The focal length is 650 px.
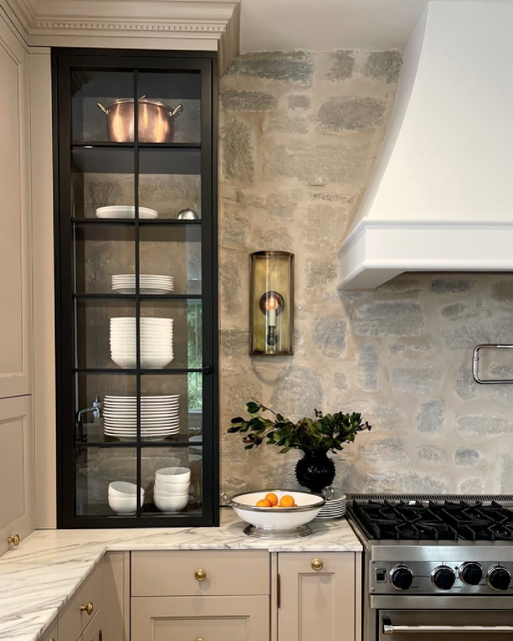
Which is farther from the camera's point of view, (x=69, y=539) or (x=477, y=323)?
(x=477, y=323)

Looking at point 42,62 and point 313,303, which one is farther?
point 313,303

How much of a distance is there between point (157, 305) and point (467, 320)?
1.30m

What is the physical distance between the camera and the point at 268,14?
2.41 metres

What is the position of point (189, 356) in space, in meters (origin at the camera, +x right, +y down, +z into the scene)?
(-0.24, 0.13, 2.37)

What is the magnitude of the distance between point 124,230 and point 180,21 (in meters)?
0.75

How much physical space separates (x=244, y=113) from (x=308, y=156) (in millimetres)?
319

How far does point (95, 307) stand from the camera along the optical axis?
2.35 m

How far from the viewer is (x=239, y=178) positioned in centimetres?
274

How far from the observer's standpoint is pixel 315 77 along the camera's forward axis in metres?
2.75

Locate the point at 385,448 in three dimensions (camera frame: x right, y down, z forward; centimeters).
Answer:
(54, 53, 272)

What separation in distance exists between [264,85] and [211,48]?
0.47 m

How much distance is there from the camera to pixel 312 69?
2754 mm

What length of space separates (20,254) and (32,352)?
352 millimetres

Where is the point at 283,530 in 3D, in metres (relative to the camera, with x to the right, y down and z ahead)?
(0.09, 0.73, 2.26)

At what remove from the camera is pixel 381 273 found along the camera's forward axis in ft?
7.32

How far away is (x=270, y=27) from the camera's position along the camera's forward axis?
2520 mm

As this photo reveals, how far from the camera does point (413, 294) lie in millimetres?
2746

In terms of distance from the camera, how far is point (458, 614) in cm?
209

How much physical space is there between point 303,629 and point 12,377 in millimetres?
1263

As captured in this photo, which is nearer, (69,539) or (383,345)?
(69,539)
